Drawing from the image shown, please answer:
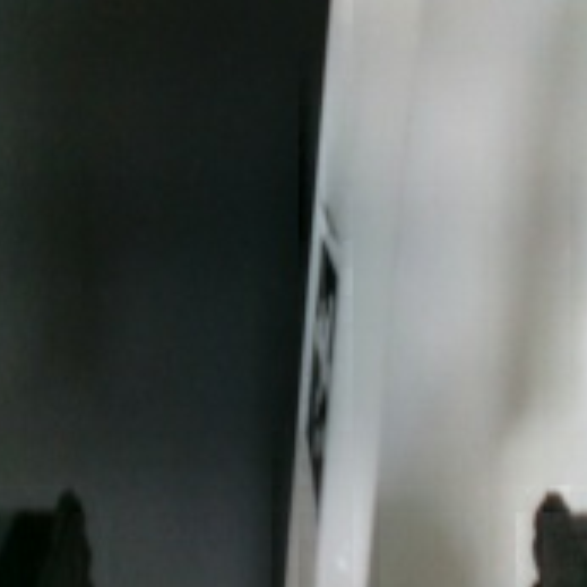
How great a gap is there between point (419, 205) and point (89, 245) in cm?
6.8

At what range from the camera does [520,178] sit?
113 millimetres

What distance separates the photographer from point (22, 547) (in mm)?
75

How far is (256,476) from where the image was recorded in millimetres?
117

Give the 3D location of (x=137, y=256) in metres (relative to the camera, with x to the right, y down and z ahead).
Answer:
(-0.032, -0.004, 0.110)

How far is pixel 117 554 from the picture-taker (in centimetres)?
11.7

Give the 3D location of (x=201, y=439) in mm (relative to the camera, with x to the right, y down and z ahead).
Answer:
(-20, 18, 115)

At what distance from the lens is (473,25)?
108 millimetres

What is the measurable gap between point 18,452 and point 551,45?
0.120 meters

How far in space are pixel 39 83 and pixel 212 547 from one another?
0.214 ft

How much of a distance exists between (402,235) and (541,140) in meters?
0.031

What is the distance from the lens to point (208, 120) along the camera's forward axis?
108 mm

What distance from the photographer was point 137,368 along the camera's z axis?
4.43 inches

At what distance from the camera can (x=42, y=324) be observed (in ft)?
0.361

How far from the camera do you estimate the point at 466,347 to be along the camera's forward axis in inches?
4.57

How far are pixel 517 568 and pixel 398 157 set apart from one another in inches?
2.35

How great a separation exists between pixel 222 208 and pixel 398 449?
0.048 meters

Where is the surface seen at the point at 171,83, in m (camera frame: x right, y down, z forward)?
(-0.024, -0.024, 0.106)
